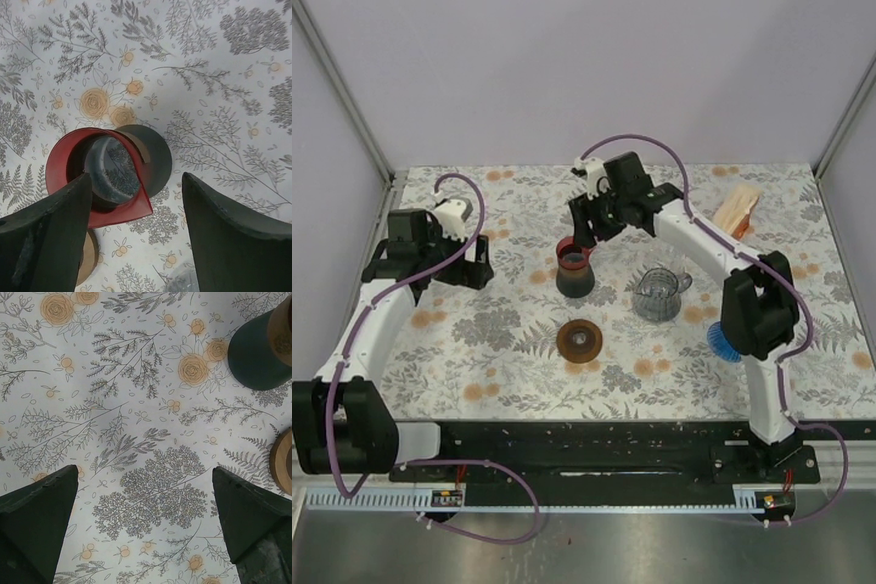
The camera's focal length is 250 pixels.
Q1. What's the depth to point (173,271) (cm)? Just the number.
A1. 29.3

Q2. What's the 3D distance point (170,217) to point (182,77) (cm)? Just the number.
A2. 16.6

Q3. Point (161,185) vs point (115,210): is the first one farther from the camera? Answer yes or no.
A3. yes

